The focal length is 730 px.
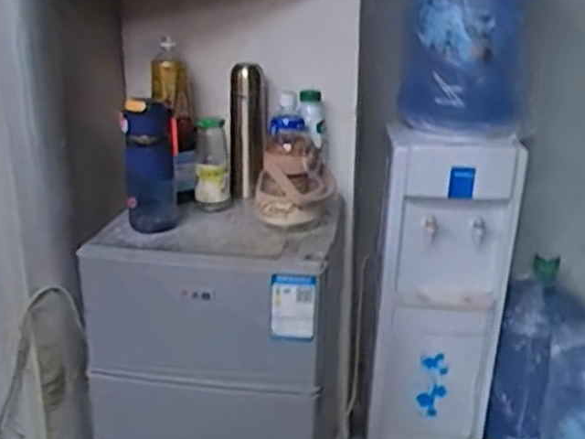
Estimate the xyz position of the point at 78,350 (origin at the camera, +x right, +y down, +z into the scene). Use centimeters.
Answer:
(-34.1, 20.9, 115.4)

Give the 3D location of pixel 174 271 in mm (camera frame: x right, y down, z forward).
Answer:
(-172, 75, 1058)

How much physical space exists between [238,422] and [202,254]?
0.274 meters

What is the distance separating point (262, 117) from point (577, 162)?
3.327 feet

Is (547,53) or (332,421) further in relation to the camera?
(547,53)

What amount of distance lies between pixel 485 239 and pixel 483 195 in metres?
0.090

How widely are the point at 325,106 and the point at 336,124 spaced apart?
39 millimetres

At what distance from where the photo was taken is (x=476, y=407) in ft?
5.385

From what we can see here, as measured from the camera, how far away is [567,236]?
6.293 feet

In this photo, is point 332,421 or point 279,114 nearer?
point 279,114

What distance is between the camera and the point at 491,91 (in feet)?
4.672

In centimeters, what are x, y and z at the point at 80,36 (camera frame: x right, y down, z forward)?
(-32.1, -27.8, 110.2)

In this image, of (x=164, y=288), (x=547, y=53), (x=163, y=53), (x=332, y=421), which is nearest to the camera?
(x=164, y=288)

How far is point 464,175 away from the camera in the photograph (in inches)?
57.60

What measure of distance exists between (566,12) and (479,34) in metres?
0.603

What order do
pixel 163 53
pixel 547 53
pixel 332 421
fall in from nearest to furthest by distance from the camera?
pixel 163 53 → pixel 332 421 → pixel 547 53

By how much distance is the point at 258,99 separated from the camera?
130.9 cm

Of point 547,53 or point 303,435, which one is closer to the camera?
point 303,435

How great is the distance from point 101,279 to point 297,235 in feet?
1.019

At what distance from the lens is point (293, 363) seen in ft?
3.527

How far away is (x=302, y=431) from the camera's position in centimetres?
111.3

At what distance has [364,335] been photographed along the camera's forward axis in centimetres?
164.3

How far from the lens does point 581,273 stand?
1886mm
